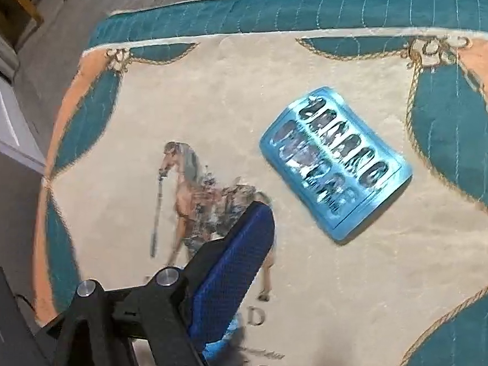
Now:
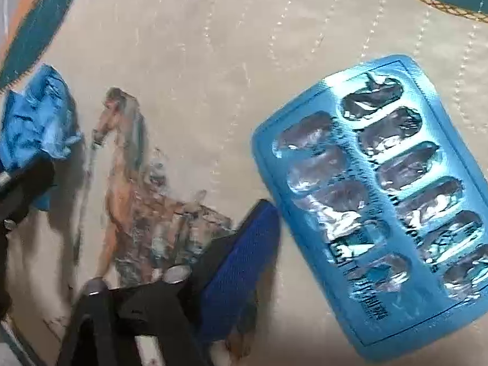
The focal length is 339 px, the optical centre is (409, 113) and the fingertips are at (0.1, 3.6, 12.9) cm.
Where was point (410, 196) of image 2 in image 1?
[337, 146]
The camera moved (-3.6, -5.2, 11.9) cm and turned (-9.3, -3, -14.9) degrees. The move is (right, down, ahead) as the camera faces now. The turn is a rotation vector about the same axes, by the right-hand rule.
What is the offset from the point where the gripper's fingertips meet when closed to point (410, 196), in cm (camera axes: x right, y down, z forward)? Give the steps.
In image 1: (337, 146)
Lens distortion: small
With the camera's turn undone = (337, 146) rotated by (9.3, 3, 14.9) degrees = (356, 74)
Disparity in y = 74 − 196 = -122 px
Pixels from centre = 74 − 113 = -39 px
Depth = (focal length × move down − pixels from centre × move ahead) ÷ disparity = (339 × (-5.2) − (-39) × 11.9) ÷ (-122) = (-1762.8 − (-464.1)) ÷ (-122) = -1298.7 ÷ (-122) = 10.6 cm
Right of the camera = (x − centre x) × depth ÷ focal length = (410 − 409) × 10.6 ÷ 339 = 0.0 cm
Down from the camera = (y − centre y) × depth ÷ focal length = (196 − 113) × 10.6 ÷ 339 = 2.6 cm
From the fingertips = (right, down, depth) − fingertips = (0.0, 2.6, 10.6) − (0.1, 3.6, 12.9) = (-0.1, -1.0, -2.3) cm
Would closing now pinch that exact spot? maybe
